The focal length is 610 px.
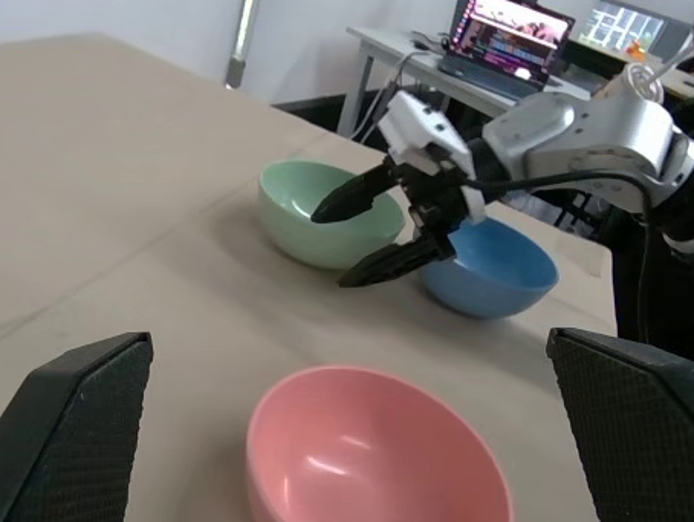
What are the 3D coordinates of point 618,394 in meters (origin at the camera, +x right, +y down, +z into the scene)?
(0.037, 0.018, 0.085)

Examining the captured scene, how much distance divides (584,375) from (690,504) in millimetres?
28

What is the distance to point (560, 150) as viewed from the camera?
41.3 centimetres

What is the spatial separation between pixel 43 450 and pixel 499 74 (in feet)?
5.265

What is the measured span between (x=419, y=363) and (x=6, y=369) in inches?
10.76

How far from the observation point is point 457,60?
5.015ft

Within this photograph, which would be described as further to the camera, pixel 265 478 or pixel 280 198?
pixel 280 198

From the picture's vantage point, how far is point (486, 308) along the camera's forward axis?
50.1cm

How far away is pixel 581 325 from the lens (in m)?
0.570

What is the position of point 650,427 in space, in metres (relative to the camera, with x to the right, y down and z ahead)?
(0.037, 0.021, 0.076)

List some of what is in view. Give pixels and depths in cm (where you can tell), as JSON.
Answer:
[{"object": "green bowl", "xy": [327, 242], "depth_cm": 47.9}, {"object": "open laptop", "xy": [503, 32], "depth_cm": 151.2}, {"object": "blue bowl", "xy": [488, 270]}]

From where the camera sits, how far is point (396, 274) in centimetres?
45.4

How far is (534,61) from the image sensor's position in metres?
1.520

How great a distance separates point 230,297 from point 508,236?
282 millimetres

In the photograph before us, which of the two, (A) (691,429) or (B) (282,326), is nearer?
(A) (691,429)

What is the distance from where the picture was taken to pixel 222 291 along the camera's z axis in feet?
1.452

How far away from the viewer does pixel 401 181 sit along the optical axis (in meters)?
0.429

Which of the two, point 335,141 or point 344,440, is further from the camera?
point 335,141
